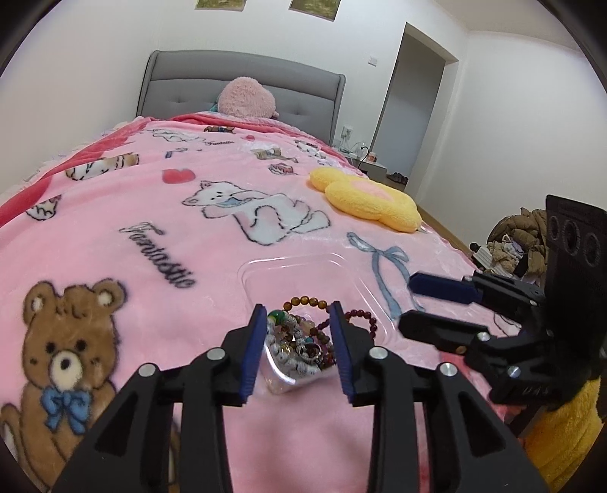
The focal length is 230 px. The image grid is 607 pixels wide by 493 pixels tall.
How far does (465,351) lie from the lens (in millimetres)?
97

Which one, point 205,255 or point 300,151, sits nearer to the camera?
point 205,255

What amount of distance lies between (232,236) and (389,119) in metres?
3.71

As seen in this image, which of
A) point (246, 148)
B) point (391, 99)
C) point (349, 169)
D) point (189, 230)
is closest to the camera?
point (189, 230)

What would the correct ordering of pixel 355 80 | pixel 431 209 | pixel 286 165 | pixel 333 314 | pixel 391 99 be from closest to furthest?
1. pixel 333 314
2. pixel 286 165
3. pixel 355 80
4. pixel 431 209
5. pixel 391 99

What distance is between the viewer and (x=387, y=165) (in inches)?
134.04

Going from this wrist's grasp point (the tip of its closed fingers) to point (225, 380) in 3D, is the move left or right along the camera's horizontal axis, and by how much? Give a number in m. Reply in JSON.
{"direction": "left", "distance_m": 0.024}

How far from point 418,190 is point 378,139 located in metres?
1.29

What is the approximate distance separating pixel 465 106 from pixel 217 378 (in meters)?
2.88

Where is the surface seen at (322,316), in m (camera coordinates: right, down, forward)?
(0.023, 0.064, 0.240)

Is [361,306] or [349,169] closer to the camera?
[361,306]

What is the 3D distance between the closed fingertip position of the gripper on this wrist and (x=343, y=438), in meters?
0.11

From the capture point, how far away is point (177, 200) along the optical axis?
37.0cm

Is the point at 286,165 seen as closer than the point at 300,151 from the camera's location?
Yes

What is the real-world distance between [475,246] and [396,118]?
8.560 feet

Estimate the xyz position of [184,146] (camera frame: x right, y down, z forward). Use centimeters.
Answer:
(-42.0, -39.3, 70.0)

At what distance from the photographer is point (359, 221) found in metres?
0.50

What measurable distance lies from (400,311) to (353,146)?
194.1 centimetres

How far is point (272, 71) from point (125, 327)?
1.83 m

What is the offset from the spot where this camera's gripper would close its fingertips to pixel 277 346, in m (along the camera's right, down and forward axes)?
(-0.015, 0.026, 0.016)

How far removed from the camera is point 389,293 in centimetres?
30.5

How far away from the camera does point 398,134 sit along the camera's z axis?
10.179 feet

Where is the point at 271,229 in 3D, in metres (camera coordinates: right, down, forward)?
(-0.046, -0.040, 0.360)

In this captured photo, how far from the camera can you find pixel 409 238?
485 millimetres

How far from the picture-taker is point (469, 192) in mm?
1781

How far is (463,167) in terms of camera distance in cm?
183.4

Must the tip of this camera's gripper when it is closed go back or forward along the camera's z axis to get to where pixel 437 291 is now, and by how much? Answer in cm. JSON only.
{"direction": "forward", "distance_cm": 2.0}
